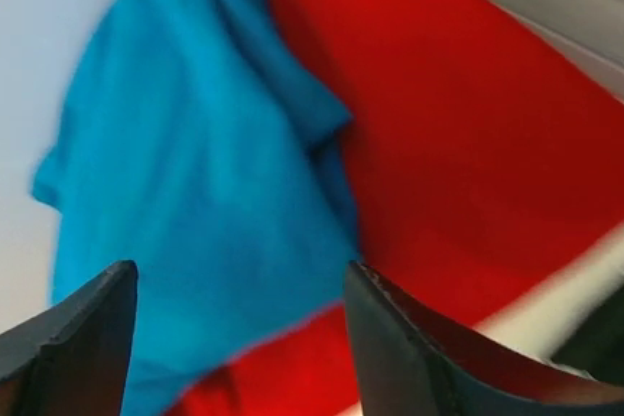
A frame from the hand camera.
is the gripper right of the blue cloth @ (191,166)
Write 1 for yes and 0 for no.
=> 1
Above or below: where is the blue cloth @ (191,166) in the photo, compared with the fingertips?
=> The blue cloth @ (191,166) appears above the fingertips in the photo.
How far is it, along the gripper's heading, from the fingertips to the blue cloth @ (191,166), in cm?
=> About 6 centimeters, forward only.
